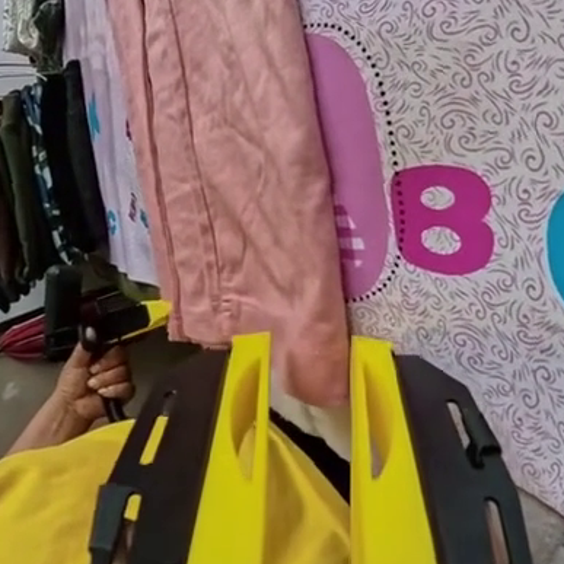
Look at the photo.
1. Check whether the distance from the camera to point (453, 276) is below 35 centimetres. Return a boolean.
true
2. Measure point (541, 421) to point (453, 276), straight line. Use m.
0.064 metres
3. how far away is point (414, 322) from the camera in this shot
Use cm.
17.0 centimetres
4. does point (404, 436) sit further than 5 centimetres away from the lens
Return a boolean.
true
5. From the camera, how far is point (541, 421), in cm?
12.2 centimetres
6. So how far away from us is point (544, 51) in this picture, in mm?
96 millimetres
